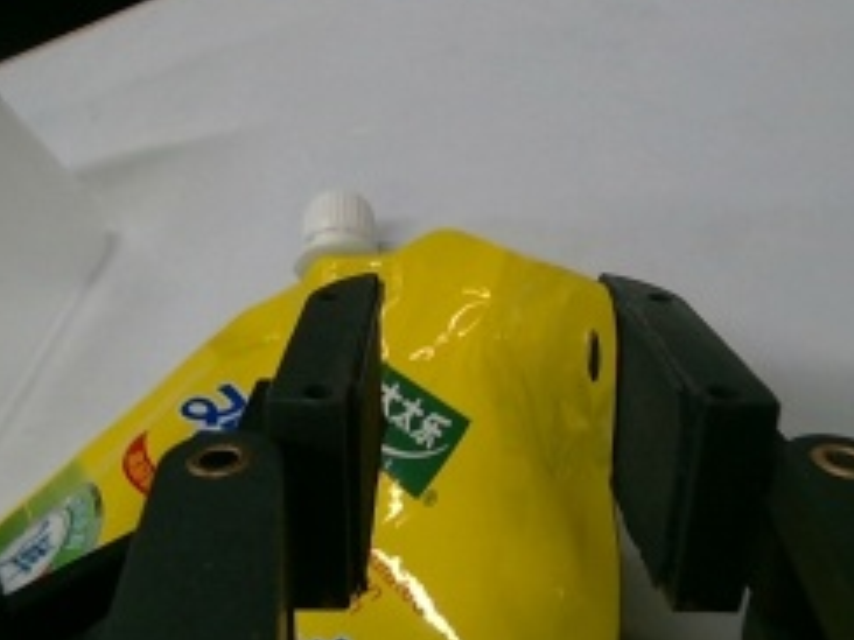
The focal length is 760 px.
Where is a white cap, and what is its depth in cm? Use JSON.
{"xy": [341, 218], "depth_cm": 19.9}
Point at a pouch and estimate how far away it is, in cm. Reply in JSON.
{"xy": [505, 470], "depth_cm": 13.5}
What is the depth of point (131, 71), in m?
0.42
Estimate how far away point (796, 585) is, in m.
0.07
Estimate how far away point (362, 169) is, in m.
0.24
